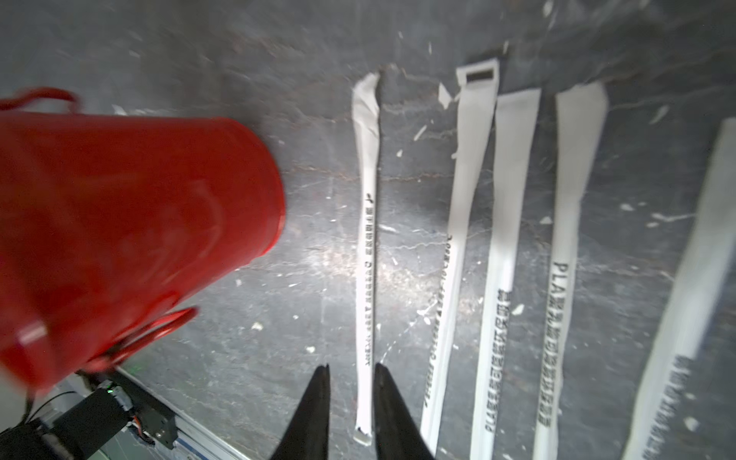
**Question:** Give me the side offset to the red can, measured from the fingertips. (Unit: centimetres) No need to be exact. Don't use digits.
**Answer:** left eight centimetres

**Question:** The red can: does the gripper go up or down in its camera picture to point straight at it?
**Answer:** up

